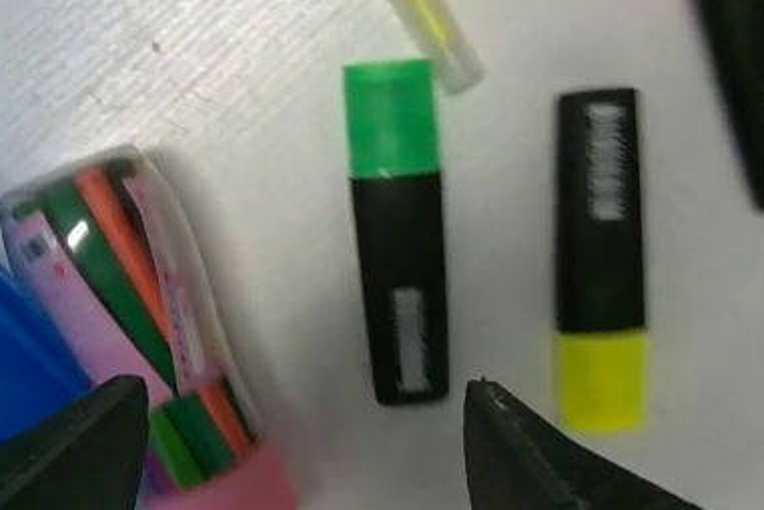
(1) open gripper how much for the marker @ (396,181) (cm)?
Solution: 2.5 centimeters.
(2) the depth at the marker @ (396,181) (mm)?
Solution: 228 millimeters.
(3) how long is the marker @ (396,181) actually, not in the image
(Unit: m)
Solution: 0.102 meters.
